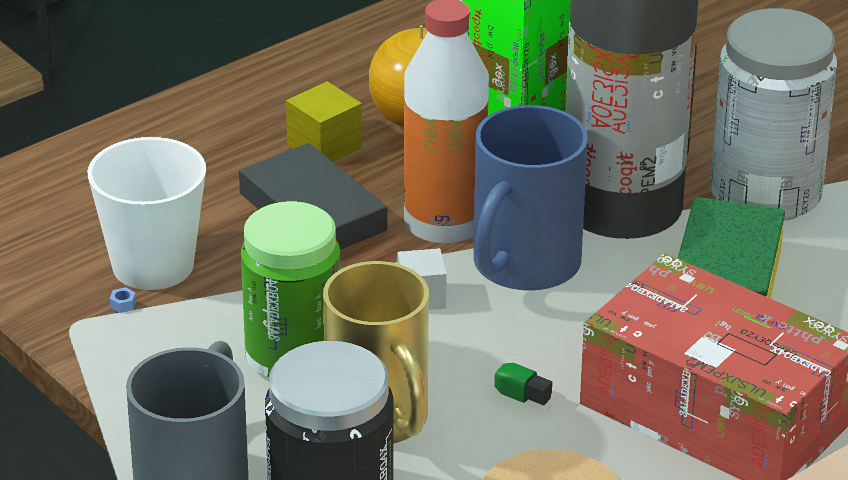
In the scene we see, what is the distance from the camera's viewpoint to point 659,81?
187.4 cm

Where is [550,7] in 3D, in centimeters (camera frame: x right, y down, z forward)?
(9.0, -16.6, 195.1)

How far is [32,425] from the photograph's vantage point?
2.852 m

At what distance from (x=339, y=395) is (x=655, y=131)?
368 mm

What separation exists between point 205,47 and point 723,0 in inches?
52.67

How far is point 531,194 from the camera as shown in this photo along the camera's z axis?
6.072 feet

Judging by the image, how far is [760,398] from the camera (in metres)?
1.696

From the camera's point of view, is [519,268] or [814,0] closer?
[519,268]

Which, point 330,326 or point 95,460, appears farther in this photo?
point 95,460

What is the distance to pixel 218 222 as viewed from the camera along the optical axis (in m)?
1.967

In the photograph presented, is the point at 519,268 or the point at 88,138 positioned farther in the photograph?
the point at 88,138

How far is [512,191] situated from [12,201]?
0.383m

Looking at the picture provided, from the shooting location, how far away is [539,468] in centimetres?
174.1

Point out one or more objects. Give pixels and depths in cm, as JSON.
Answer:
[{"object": "mug", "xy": [529, 197], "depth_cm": 185.2}]

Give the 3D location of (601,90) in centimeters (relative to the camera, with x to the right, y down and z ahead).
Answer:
(12.2, -10.3, 188.2)

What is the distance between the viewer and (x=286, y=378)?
1.663 meters

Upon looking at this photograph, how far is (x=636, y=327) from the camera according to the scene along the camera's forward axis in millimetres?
1753

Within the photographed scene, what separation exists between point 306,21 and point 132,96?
27.3cm
